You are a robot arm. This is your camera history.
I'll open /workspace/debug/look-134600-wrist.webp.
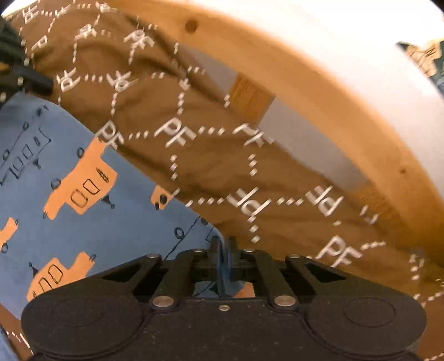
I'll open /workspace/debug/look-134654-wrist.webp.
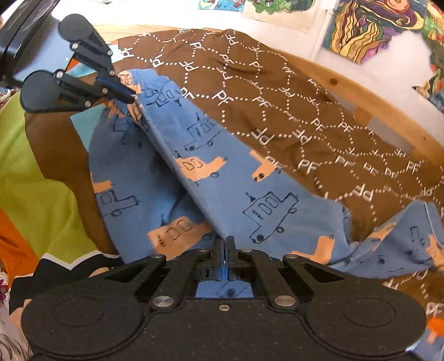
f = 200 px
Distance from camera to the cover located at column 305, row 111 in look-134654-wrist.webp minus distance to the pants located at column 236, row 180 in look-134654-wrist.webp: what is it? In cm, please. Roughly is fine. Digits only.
17
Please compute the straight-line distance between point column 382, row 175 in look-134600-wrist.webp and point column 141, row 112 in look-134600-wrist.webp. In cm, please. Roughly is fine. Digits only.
26
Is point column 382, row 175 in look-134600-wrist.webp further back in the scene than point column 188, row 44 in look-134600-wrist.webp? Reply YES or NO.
NO
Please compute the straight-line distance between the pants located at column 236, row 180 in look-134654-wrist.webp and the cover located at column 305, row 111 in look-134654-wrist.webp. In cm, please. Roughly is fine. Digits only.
29
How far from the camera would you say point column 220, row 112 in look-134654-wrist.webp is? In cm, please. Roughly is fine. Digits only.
34
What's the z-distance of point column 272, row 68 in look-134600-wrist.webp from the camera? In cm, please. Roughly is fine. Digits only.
18
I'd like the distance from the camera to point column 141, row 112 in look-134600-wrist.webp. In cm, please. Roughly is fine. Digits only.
20
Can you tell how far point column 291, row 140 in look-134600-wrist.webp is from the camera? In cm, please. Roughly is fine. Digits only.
22
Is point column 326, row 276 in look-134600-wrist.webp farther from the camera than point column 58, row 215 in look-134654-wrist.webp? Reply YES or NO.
NO
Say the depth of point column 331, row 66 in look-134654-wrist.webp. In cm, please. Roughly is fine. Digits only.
46
